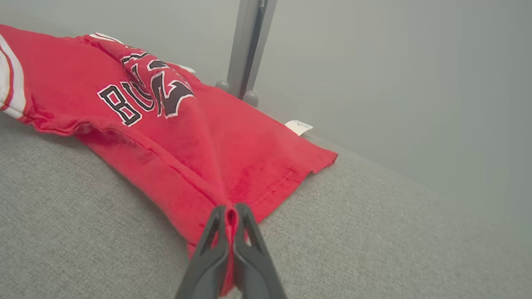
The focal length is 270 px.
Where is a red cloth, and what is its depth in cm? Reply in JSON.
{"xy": [207, 154], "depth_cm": 18.4}
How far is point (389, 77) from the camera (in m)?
0.47
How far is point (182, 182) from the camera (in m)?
0.17
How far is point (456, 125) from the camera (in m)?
0.46
